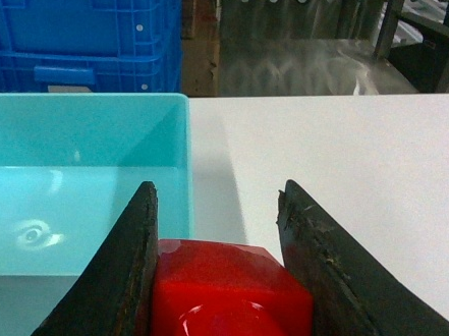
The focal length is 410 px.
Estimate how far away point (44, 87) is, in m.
0.71
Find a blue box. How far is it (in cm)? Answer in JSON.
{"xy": [37, 173], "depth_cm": 48.7}
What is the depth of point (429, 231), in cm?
42.6
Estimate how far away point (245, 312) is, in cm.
7.2
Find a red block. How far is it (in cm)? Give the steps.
Position in the image: (227, 293)
Opposite edges: (153, 291), (306, 291)
Span in the image = 306 − 153 = 153 px
Actual span ≈ 3.0 cm
Distance = focal length × actual span ÷ span in the image = 410 × 3.0 ÷ 153 = 8.0 cm
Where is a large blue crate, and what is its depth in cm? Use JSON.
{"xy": [107, 7], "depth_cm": 63.0}
